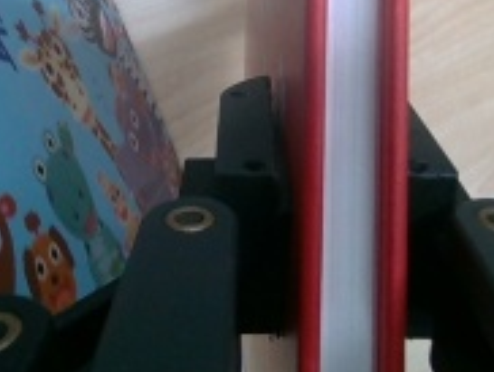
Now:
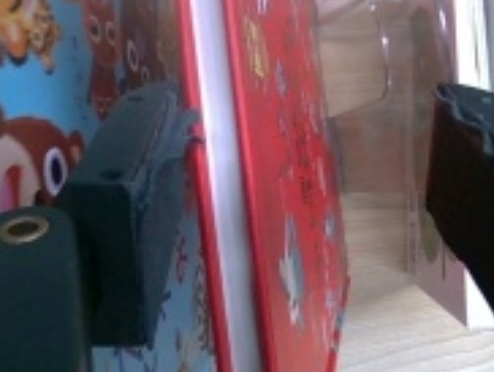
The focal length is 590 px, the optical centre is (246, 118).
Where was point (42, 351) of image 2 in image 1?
on the gripper
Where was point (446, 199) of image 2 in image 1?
on the gripper
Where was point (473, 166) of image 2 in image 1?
on the gripper
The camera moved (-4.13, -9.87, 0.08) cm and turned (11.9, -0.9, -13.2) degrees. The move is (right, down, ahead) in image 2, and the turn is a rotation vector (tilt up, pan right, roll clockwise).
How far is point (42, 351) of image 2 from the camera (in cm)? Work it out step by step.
In image 1: it moves with the camera, so can't triangulate
Depth ~ 5.3 cm
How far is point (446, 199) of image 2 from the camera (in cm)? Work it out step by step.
In image 1: it moves with the camera, so can't triangulate
Depth ~ 10.1 cm
